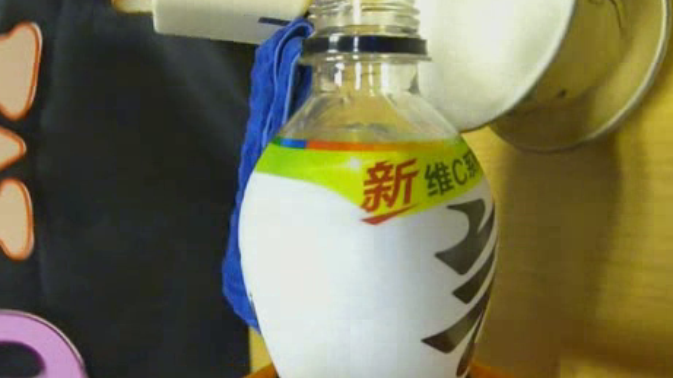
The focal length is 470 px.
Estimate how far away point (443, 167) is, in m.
0.089
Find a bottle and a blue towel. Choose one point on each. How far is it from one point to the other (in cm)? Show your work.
Bottle: pixel (370, 206), depth ≈ 8.3 cm
Blue towel: pixel (279, 78), depth ≈ 43.8 cm
Difference in the image plane ≈ 14.4 cm
Depth difference = 43.8 - 8.3 = 35.5 cm
Total distance = sqrt(difference in the image plane^2 + depth difference^2) = sqrt(14.4^2 + 35.5^2) = 38.3 cm
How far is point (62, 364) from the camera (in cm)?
54.4
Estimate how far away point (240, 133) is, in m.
0.676
